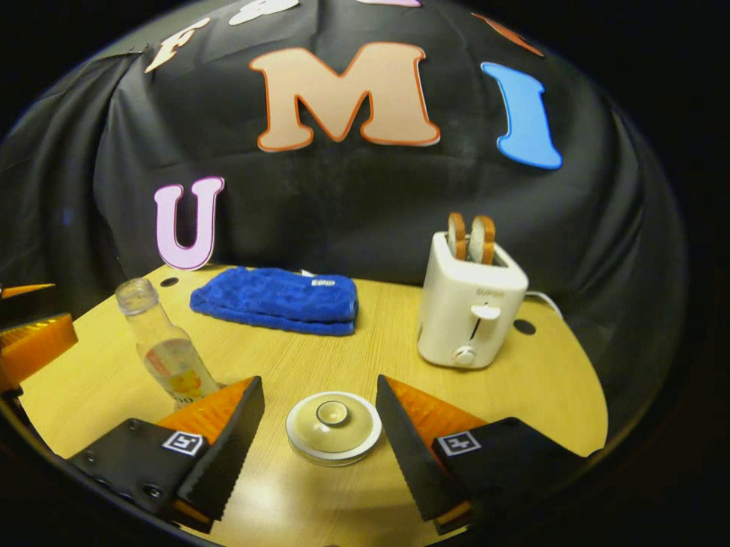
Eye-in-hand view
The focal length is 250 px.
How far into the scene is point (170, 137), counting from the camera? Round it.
about 41 cm
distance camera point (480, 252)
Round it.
about 34 cm
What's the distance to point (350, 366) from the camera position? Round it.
about 33 cm
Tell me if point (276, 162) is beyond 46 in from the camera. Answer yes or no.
no
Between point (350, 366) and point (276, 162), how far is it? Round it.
about 50 cm
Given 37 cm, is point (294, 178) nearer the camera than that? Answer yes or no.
no
